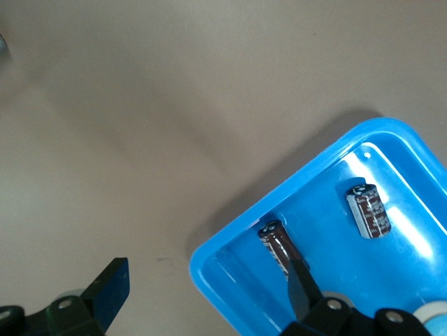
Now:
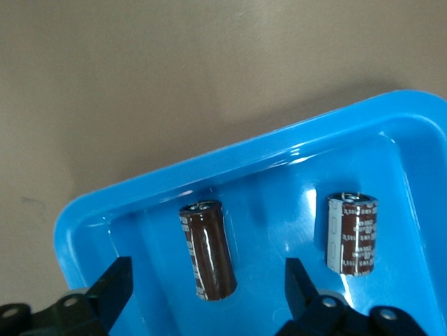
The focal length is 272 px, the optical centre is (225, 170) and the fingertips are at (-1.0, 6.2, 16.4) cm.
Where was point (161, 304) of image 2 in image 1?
[264, 292]
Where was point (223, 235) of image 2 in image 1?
[289, 239]
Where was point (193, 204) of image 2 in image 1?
[264, 227]
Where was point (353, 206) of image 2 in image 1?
[362, 196]
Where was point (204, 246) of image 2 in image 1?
[281, 250]
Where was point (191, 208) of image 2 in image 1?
[263, 230]
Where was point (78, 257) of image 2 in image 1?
[210, 284]
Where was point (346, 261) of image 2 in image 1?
[371, 230]
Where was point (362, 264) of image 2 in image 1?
[382, 228]
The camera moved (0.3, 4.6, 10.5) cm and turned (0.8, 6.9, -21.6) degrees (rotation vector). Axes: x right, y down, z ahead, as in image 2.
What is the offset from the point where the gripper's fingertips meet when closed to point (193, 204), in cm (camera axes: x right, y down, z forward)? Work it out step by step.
Same point in image 1: (264, 227)
Lens distortion: small
Without the rotation = (264, 227) rotated by (-0.8, -6.9, 21.6) degrees = (208, 235)
Parallax in y = 235 - 204 = 31 px
Pixels from centre = 235 - 170 = 65 px
Depth = (focal length * move down - pixels from centre * move ahead) / parallax = (272 * 4.6 - 65 * 10.5) / 31 = (1251.2 - 682.5) / 31 = 568.7 / 31 = 18.3 cm
Right of the camera = (x - centre x) * depth / focal length = (193 - 225) * 18.3 / 272 = -2.2 cm
Down from the camera = (y - centre y) * depth / focal length = (204 - 170) * 18.3 / 272 = 2.3 cm
From the fingertips = (right, down, depth) - fingertips = (-2.2, 2.3, 18.3) - (-1.0, 6.2, 16.4) = (-1.2, -3.9, 1.9) cm
Between the fingers? no
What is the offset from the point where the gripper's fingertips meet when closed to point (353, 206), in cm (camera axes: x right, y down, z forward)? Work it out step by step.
Same point in image 1: (362, 196)
Lens distortion: small
Without the rotation = (362, 196) rotated by (-0.8, -6.9, 21.6) degrees = (305, 239)
Parallax in x = 305 - 353 = -48 px
Pixels from centre = 305 - 225 = 80 px
Depth = (focal length * move right - pixels from centre * move ahead) / parallax = (272 * 0.3 - 80 * 10.5) / (-48) = (81.6 - 840) / (-48) = -758.4 / (-48) = 15.8 cm
Right of the camera = (x - centre x) * depth / focal length = (353 - 225) * 15.8 / 272 = 7.4 cm
Down from the camera = (y - centre y) * depth / focal length = (206 - 170) * 15.8 / 272 = 2.1 cm
From the fingertips = (right, down, depth) - fingertips = (7.4, 2.1, 15.8) - (-1.0, 6.2, 16.4) = (8.4, -4.1, -0.6) cm
Between the fingers? no
